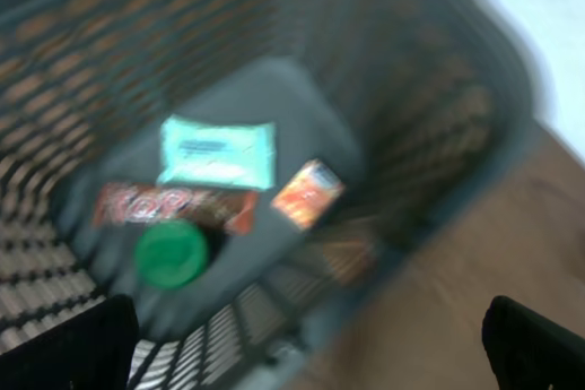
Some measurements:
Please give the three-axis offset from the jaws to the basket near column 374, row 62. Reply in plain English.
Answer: 6.9 cm right, 2.0 cm up and 32.7 cm forward, relative to the hand.
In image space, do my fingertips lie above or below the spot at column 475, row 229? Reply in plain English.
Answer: The fingertips appear below the spot at column 475, row 229 in the frame.
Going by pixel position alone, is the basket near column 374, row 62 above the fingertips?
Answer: Yes.
